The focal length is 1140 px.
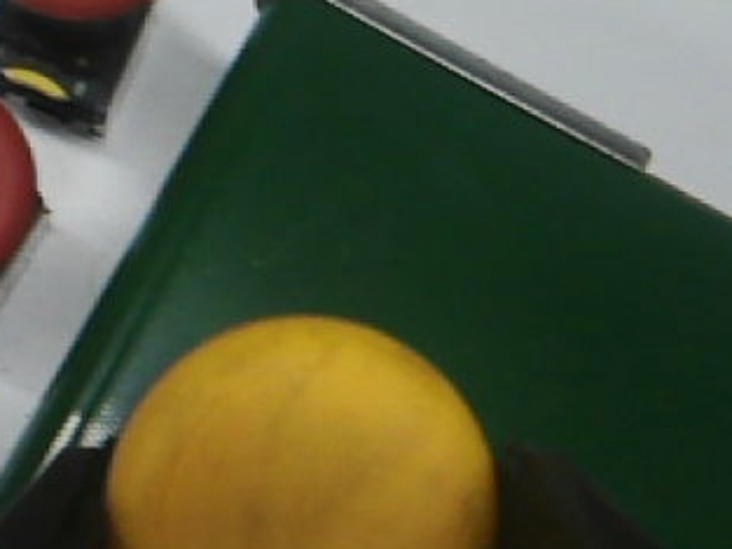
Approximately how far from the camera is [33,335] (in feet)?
0.842

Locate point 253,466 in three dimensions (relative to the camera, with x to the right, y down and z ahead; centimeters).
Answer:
(-1.1, 1.9, 11.3)

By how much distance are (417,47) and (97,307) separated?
0.076 metres

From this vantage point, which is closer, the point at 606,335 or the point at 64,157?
the point at 606,335

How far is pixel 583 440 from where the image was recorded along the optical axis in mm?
209

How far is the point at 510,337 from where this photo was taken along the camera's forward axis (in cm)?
20.9

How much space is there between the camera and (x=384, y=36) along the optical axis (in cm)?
21.3

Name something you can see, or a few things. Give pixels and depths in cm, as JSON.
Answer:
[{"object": "round yellow button", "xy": [300, 503], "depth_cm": 11.3}]

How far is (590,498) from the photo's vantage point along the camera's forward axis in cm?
11.1

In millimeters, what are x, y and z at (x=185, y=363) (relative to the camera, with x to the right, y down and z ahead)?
(-19, 9, 121)

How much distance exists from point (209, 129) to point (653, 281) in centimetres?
8.8

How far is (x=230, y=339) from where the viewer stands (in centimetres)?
12.2

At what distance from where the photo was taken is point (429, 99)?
0.700 feet

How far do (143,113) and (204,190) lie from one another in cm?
7.8

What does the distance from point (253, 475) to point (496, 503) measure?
0.027 meters

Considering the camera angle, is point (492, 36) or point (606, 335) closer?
point (606, 335)

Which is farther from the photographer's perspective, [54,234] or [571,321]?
[54,234]

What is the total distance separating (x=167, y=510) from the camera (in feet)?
0.368
